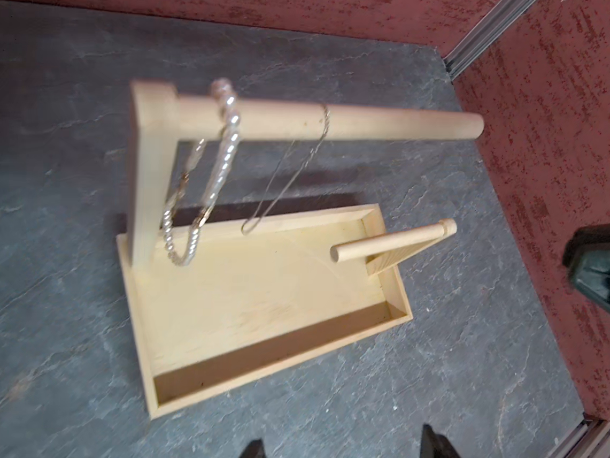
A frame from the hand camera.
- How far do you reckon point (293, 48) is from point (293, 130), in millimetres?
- 409 mm
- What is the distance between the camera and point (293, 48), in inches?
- 21.9 in
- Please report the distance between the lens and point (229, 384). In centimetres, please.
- 33.6 cm
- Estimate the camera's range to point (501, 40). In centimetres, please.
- 68.2 cm
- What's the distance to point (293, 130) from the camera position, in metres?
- 0.198 m
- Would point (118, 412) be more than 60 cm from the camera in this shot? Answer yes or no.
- No
